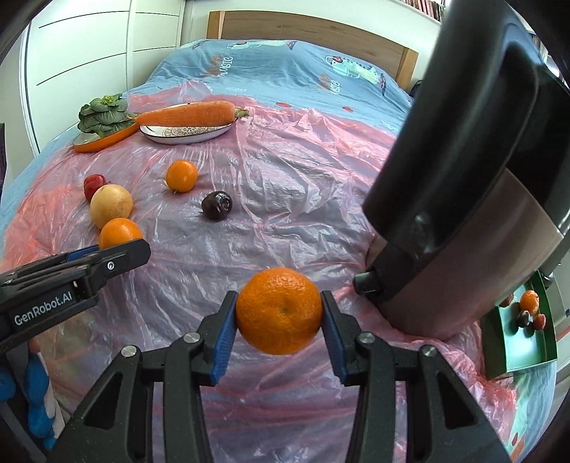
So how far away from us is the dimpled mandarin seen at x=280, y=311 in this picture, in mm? 94 millimeters
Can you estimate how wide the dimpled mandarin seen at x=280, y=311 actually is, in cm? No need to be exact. 4 centimeters
